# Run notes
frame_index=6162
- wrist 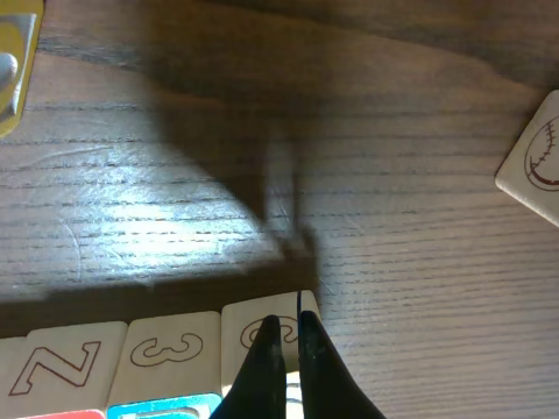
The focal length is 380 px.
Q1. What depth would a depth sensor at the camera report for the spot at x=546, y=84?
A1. Depth: 0.100 metres.

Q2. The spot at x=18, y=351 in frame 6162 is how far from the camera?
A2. Its depth is about 0.109 metres.

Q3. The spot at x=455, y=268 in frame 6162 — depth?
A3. Roughly 0.127 metres from the viewpoint.

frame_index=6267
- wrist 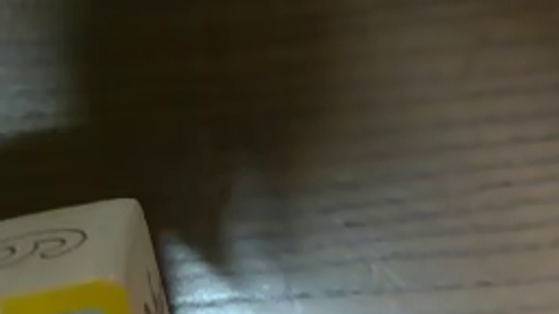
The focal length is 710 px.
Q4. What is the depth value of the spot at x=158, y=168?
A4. I'd estimate 0.110 metres.

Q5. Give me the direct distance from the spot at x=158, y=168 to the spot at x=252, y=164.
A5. Estimated: 0.015 metres.

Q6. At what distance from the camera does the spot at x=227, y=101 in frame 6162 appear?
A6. Depth: 0.092 metres.

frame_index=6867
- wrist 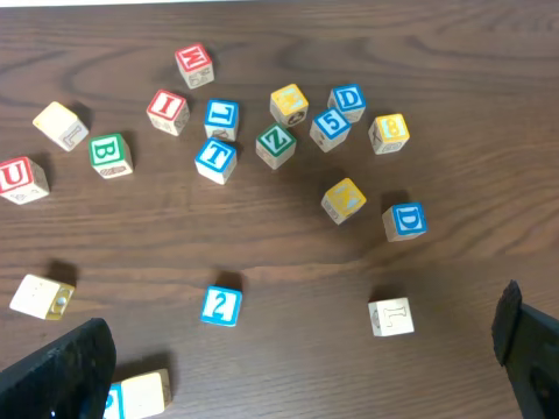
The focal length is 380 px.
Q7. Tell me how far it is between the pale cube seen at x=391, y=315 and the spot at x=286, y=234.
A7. Looks like 0.126 metres.

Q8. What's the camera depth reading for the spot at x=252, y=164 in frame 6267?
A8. The camera is 0.112 metres from the spot at x=252, y=164 in frame 6267.

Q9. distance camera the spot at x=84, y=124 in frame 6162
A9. About 0.090 metres.

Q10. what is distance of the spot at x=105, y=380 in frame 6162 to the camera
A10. Its depth is about 0.099 metres.

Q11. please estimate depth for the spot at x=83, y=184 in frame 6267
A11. It's about 0.109 metres away.

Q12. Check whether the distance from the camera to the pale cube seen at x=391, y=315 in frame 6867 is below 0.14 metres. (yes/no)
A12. no

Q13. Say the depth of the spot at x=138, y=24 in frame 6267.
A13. 0.105 metres.

